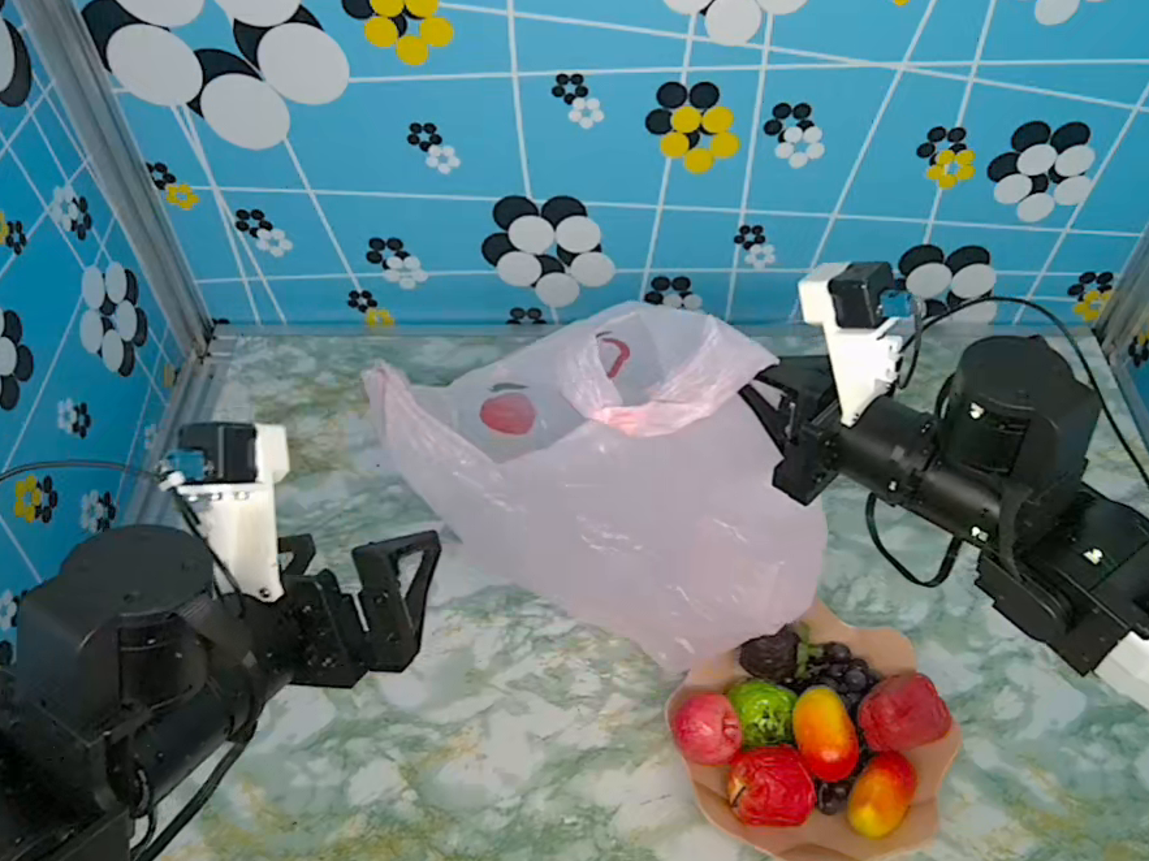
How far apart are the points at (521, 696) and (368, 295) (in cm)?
57.3
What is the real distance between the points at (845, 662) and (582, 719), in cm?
25.2
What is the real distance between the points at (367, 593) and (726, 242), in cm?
80.7
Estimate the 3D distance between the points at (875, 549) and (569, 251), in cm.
67.0
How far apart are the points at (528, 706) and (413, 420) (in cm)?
32.5
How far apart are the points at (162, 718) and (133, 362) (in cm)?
82.7
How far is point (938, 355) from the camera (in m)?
1.22
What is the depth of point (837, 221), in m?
1.15
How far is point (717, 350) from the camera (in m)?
0.60
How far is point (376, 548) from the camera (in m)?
0.49
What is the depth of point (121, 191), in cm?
106.0
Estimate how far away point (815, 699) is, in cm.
82.1
